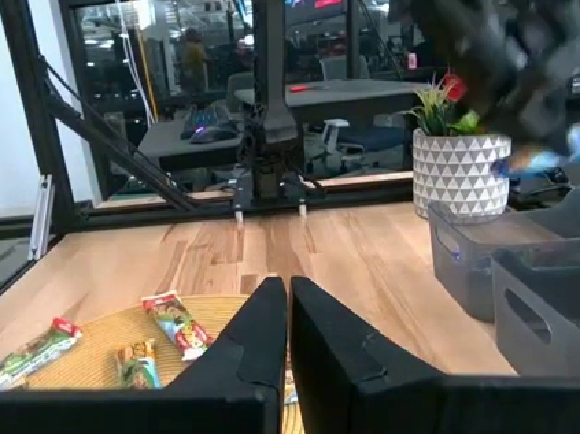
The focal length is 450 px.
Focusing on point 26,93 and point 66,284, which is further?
point 26,93

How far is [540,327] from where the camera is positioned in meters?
0.349

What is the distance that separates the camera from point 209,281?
551 millimetres

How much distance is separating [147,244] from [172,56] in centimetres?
323.0

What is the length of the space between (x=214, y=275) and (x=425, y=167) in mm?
342

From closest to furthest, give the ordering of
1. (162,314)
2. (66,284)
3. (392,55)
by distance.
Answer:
(162,314), (66,284), (392,55)

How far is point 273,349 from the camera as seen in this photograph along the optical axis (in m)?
0.069

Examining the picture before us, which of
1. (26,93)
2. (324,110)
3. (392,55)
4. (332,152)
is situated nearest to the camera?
(26,93)

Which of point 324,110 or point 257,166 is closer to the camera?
point 257,166

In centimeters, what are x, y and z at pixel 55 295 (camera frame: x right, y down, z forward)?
(-30.0, 10.0, 53.9)

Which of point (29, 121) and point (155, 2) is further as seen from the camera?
point (155, 2)

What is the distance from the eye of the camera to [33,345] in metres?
0.407

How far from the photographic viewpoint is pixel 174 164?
1.125m

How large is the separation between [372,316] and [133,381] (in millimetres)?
236

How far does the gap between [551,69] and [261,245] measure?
402 millimetres

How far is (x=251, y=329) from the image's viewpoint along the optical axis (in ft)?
0.248

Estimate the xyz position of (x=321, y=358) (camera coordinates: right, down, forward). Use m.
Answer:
(0.005, 0.023, 0.073)

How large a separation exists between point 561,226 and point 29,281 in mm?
708

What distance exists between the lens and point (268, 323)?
0.078 metres

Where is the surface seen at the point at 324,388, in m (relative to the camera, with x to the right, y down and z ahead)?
(0.005, 0.028, 0.072)

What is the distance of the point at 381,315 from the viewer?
1.503 ft

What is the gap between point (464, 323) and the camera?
1.439ft

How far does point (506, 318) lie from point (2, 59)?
148.20 inches
